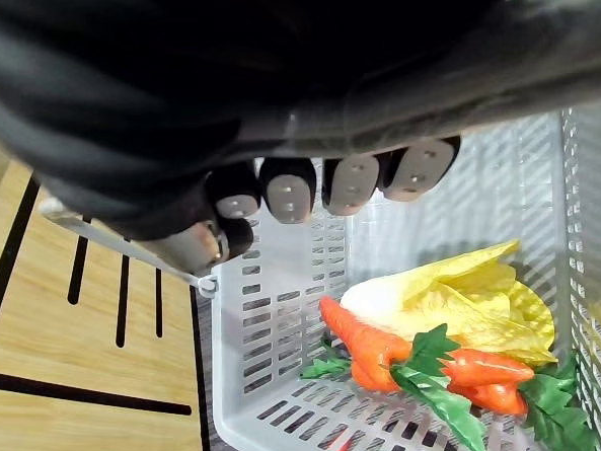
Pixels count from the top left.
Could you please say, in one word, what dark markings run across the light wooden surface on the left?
Lines
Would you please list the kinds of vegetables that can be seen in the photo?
A yellow cabbage and orange carrots
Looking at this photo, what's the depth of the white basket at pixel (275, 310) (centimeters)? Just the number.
29.8
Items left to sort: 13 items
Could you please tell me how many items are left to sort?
There are 13 items left to sort.
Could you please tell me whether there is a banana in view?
No, there is no banana in view.
